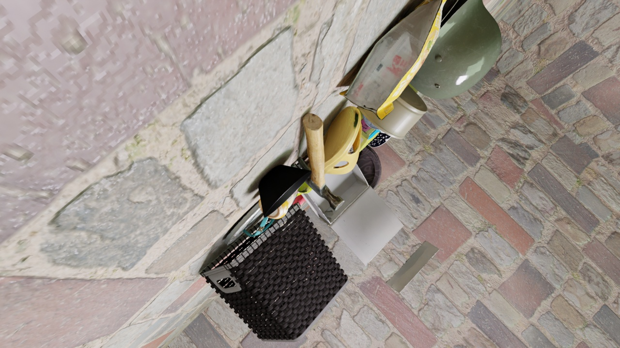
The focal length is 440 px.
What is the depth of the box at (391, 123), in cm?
112.3
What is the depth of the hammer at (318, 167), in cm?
82.7
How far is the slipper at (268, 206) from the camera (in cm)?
102.7
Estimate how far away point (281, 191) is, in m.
0.807
